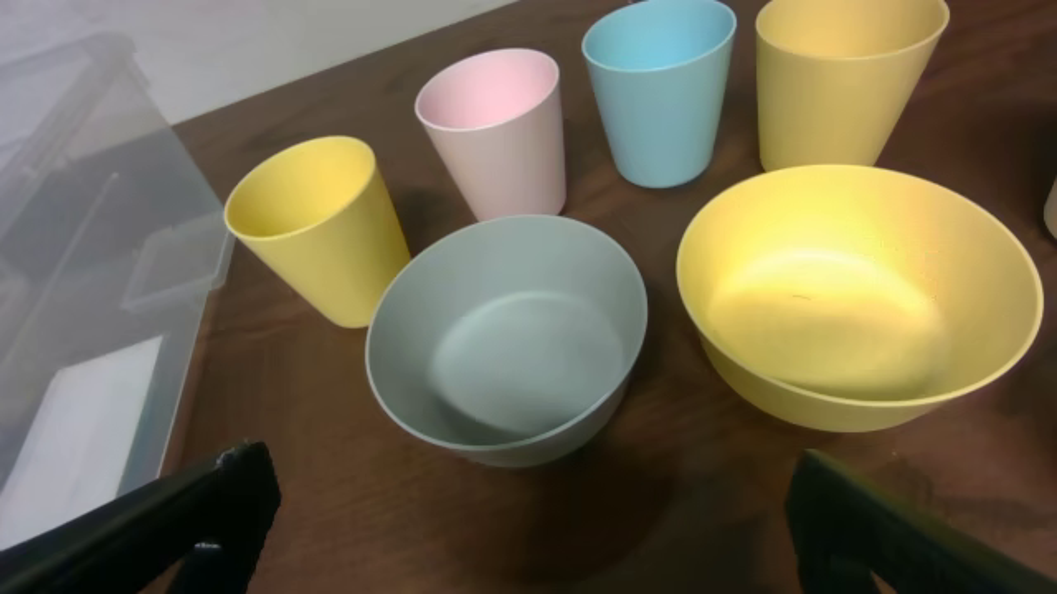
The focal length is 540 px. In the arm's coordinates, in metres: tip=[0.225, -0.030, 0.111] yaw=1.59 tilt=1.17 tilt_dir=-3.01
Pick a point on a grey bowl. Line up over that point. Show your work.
Grey bowl: at (507, 327)
Where the gripper would land: below the image
Gap right in the image ≈ -0.039 m
Gap up in the image ≈ 0.133 m
Image right, in the arm's axes = (cos(yaw), sin(yaw)) = (cos(1.59), sin(1.59)) = (-0.019, 1.000)
Image up, in the arm's axes = (-sin(yaw), cos(yaw)) = (-1.000, -0.019)
Move = gap right × image right + gap up × image up = -0.039 × (-0.019, 1.000) + 0.133 × (-1.000, -0.019) = (-0.132, -0.042) m
Target = tip + move = (0.225, -0.030) + (-0.132, -0.042) = (0.093, -0.072) m
Distance to move = √((-0.132)² + (-0.042)²) = 0.139 m
Lined up before the move (within 0.02 m)? 0.139 ≥ 0.02, so no
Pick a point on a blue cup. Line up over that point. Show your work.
Blue cup: at (658, 42)
Where the gripper would land: below the image
Gap right in the image ≈ 0.063 m
Gap up in the image ≈ 0.270 m
Image right, in the arm's axes = (cos(yaw), sin(yaw)) = (cos(1.59), sin(1.59)) = (-0.019, 1.000)
Image up, in the arm's axes = (-sin(yaw), cos(yaw)) = (-1.000, -0.019)
Move = gap right × image right + gap up × image up = 0.063 × (-0.019, 1.000) + 0.270 × (-1.000, -0.019) = (-0.271, 0.058) m
Target = tip + move = (0.225, -0.030) + (-0.271, 0.058) = (-0.046, 0.028) m
Distance to move = √((-0.271)² + 0.058²) = 0.277 m
Lined up before the move (within 0.02 m)? 0.277 ≥ 0.02, so no
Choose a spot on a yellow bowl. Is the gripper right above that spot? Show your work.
Yellow bowl: at (861, 287)
Where the gripper would land: below the image
Gap right in the image ≈ 0.126 m
Gap up in the image ≈ 0.128 m
Image right, in the arm's axes = (cos(yaw), sin(yaw)) = (cos(1.59), sin(1.59)) = (-0.019, 1.000)
Image up, in the arm's axes = (-sin(yaw), cos(yaw)) = (-1.000, -0.019)
Move = gap right × image right + gap up × image up = 0.126 × (-0.019, 1.000) + 0.128 × (-1.000, -0.019) = (-0.130, 0.124) m
Target = tip + move = (0.225, -0.030) + (-0.130, 0.124) = (0.095, 0.094) m
Distance to move = √((-0.130)² + 0.124²) = 0.180 m
Lined up (within 0.02 m)? 0.180 ≥ 0.02, so no
